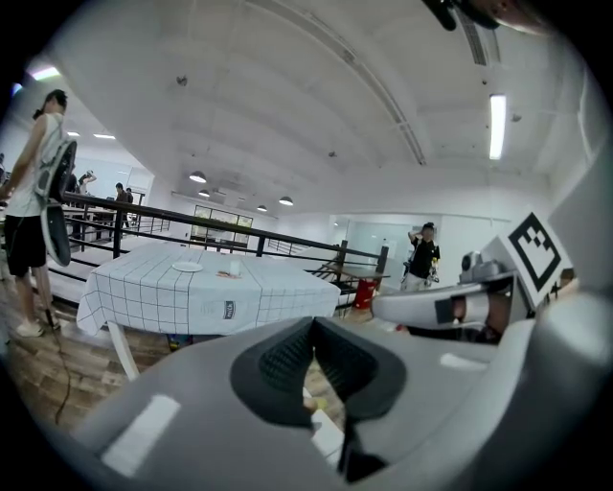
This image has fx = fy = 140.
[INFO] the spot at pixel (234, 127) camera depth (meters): 2.63
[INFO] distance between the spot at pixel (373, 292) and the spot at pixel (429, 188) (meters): 2.55
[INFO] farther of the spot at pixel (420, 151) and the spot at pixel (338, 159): spot at pixel (338, 159)
